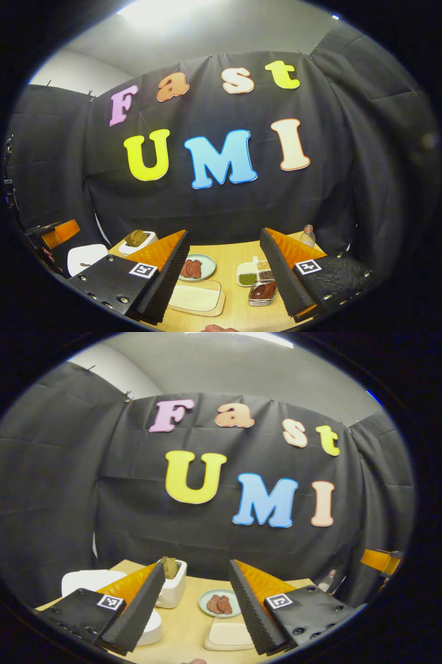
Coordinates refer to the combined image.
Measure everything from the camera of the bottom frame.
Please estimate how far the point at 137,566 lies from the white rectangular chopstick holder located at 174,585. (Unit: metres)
about 0.483 metres

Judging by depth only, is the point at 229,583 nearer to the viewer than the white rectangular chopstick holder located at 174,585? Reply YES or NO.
NO

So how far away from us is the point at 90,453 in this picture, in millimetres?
about 654 millimetres

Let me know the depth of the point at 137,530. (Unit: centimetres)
about 79.8 centimetres

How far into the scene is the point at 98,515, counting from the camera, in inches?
about 30.6 inches

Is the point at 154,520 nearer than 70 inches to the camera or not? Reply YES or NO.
YES

